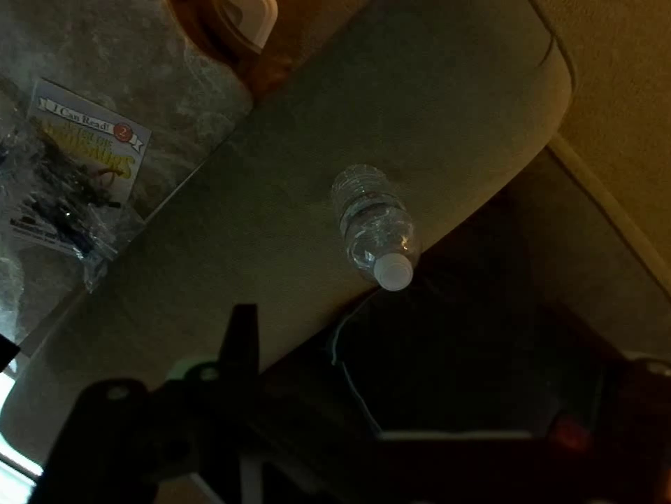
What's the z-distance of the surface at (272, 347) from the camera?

70.1 centimeters

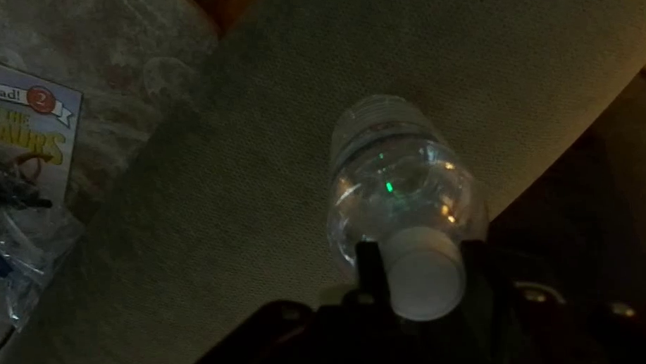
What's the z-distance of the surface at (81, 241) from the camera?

45.4 centimeters

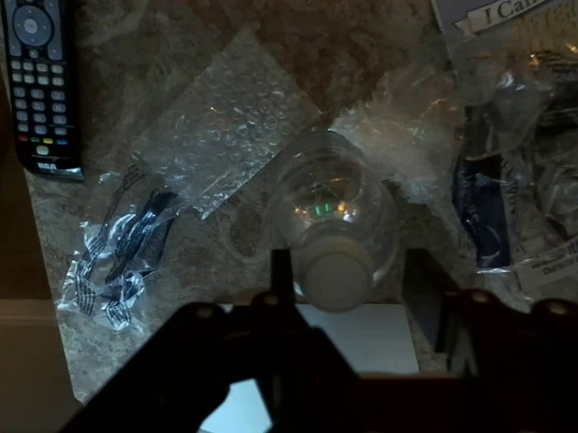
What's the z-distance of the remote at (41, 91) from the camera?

31.2 centimeters

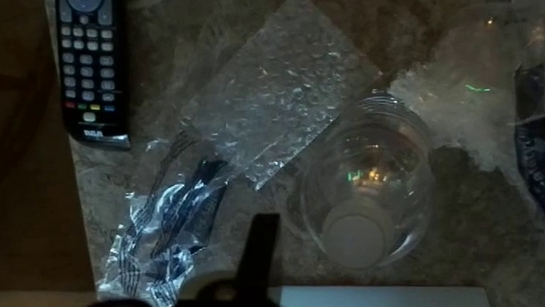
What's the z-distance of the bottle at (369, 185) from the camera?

25.7 centimeters

